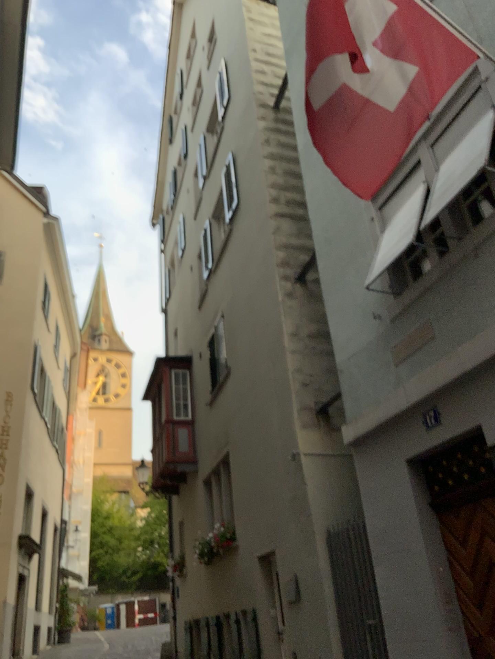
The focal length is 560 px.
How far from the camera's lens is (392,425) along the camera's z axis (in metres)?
4.99

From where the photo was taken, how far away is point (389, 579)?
4828 mm

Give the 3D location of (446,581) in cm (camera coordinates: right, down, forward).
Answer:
(156, 200, 439)

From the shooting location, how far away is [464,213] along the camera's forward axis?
4.70 m

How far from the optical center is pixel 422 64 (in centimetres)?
334

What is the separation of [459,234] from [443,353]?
101cm

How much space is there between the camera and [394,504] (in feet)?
15.9

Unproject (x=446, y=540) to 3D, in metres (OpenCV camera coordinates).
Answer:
(1.61, 1.74, 4.53)

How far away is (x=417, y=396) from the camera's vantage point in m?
4.60

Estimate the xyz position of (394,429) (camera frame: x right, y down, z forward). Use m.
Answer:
(1.30, 0.91, 4.97)

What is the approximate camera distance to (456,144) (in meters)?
4.62

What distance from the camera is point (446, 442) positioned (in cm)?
444

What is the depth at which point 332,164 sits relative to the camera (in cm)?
320

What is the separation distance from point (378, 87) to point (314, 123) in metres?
0.44
